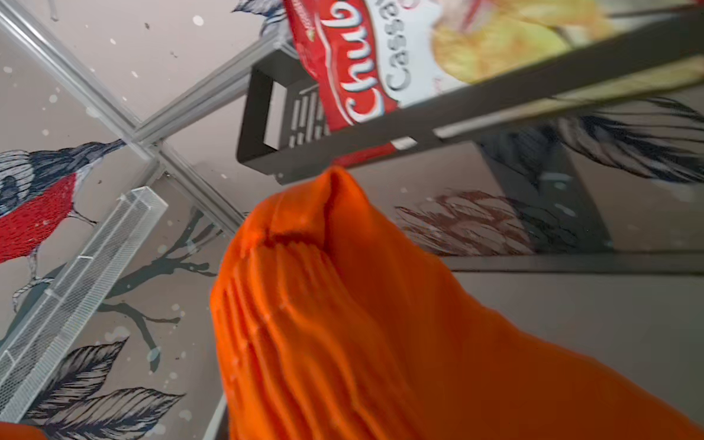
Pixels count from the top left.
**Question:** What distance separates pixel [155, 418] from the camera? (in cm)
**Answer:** 74.3 cm

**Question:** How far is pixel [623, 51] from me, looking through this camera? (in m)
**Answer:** 0.211 m

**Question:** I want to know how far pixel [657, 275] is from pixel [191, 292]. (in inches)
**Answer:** 28.5 in

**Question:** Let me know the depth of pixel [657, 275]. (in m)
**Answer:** 0.516 m

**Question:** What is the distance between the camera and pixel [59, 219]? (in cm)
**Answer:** 62.0 cm

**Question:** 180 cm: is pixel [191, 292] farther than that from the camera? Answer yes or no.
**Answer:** No

